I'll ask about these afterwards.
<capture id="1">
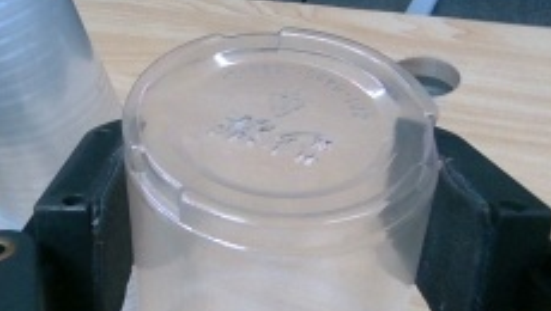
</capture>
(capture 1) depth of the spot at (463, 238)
8.1 cm, roughly.
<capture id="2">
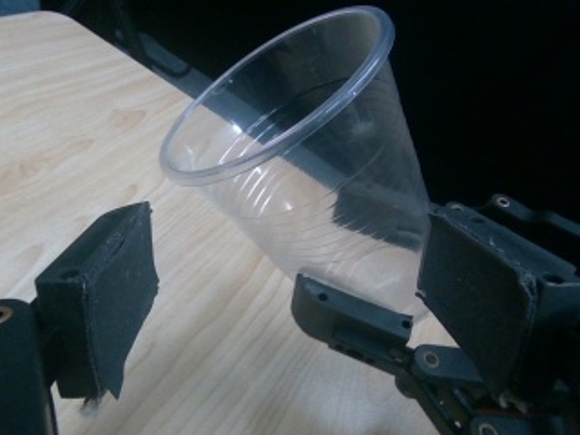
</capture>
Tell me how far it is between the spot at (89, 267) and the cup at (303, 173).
approx 5.3 cm
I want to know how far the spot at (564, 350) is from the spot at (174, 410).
That's roughly 18.7 cm.
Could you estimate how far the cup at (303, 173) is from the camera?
Roughly 9.8 cm.
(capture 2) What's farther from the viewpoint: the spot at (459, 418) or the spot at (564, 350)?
The spot at (459, 418) is deeper.
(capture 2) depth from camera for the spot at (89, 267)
I'd say 6.8 cm.
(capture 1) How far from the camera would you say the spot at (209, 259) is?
7.5 cm from the camera.
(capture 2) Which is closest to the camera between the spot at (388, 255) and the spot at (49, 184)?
The spot at (388, 255) is the nearer one.
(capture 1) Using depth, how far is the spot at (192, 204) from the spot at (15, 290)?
Best guess: 2.5 cm.
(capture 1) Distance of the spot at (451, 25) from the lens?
Its depth is about 43.0 cm.
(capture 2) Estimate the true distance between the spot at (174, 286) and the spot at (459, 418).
I get 18.1 cm.
